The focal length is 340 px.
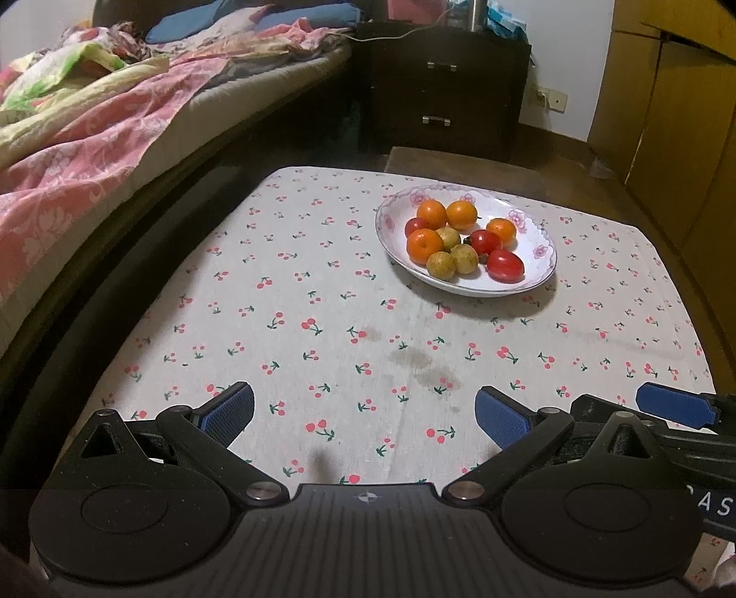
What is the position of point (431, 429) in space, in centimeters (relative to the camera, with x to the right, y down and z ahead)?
(4.3, 8.0, 21.8)

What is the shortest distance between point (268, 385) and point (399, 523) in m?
0.198

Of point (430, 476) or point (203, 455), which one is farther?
point (430, 476)

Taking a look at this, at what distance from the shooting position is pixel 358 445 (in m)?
0.209

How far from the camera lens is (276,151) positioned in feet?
1.761

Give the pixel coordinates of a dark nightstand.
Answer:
[442,92]

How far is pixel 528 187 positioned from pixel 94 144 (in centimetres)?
58.2

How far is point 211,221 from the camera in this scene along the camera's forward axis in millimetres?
375

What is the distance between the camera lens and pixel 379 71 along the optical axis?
2.989ft

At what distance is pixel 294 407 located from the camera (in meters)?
0.225

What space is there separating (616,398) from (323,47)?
930mm

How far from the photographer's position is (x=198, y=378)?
0.233m

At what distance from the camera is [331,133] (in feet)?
2.843

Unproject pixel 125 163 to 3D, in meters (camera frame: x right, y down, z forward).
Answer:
(-0.207, -0.125, 0.221)

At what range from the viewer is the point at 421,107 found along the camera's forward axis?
0.980 m

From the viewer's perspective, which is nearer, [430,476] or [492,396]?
[492,396]

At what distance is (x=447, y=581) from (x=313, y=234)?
0.350 meters

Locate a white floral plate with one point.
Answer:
(536,272)

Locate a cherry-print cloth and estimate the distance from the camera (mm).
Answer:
[322,322], 276 mm
